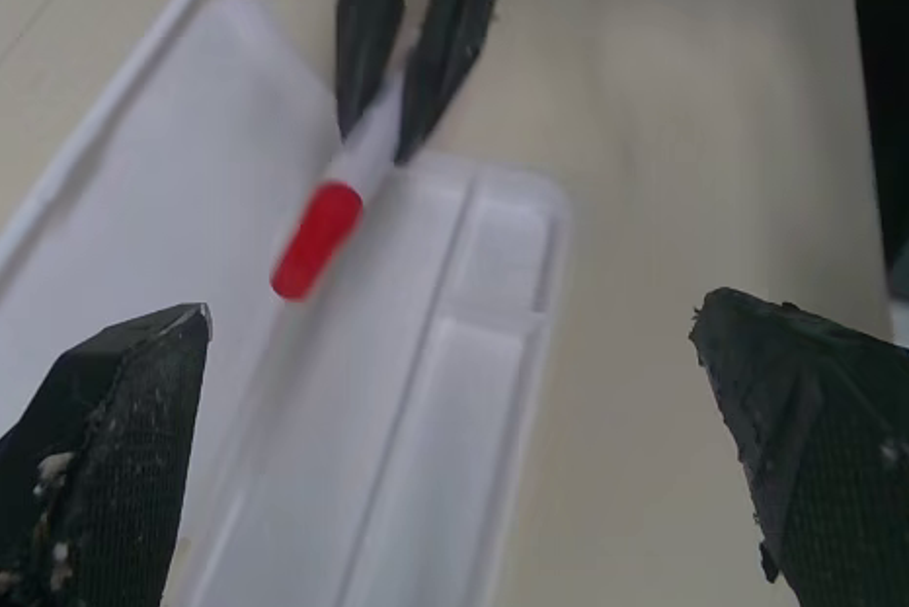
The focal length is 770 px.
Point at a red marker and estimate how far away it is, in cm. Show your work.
Location: (352, 178)
Edges: (282, 295), (401, 100)
Apparent size = √((401 − 282)² + (295 − 100)²) = 228 px
True size ≈ 6.3 cm
Distance = focal length × true size ÷ apparent size = 770 × 6.3 ÷ 228 = 21.3 cm
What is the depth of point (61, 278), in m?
0.201
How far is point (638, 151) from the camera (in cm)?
31.6
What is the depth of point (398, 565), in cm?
22.6
